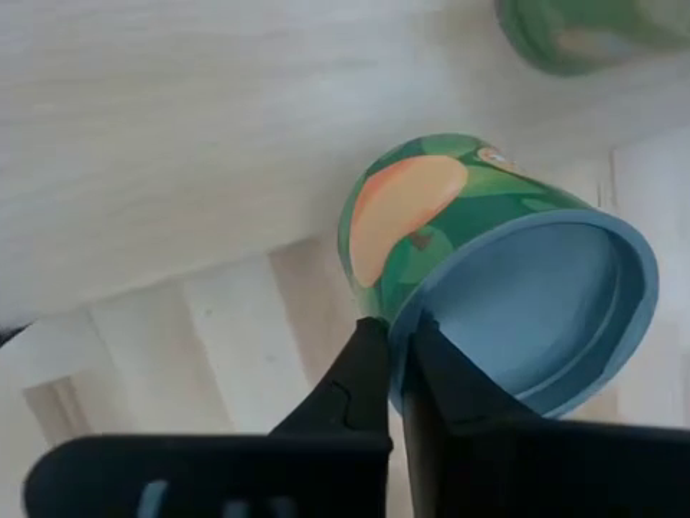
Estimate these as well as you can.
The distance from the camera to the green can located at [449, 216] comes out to 109 mm.
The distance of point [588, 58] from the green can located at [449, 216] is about 107 mm.
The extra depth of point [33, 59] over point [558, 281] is 24 mm.
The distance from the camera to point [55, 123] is 153 mm.
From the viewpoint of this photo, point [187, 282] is 216 mm away.
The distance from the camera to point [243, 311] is 224 mm.
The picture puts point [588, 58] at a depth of 169 mm.
